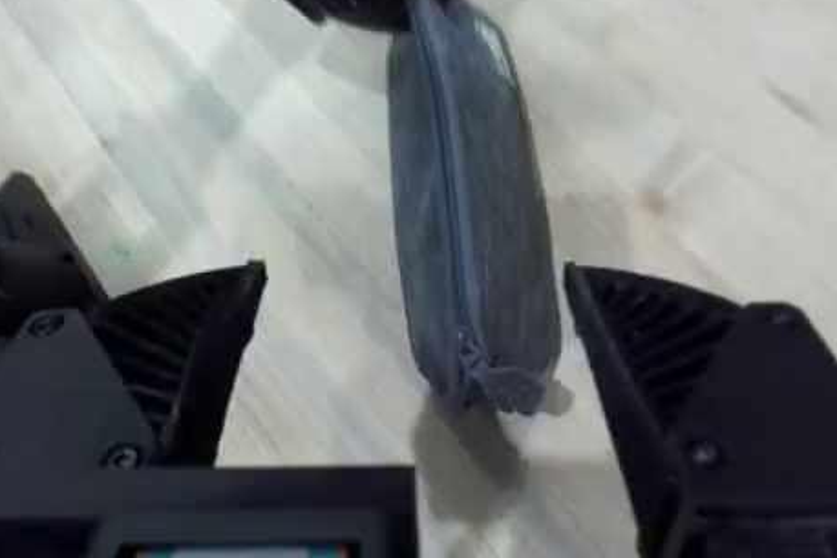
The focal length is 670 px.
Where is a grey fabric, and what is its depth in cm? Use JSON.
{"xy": [466, 183], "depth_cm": 30.0}
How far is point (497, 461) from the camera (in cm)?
35.9
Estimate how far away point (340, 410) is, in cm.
39.3
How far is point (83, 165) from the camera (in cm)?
50.1
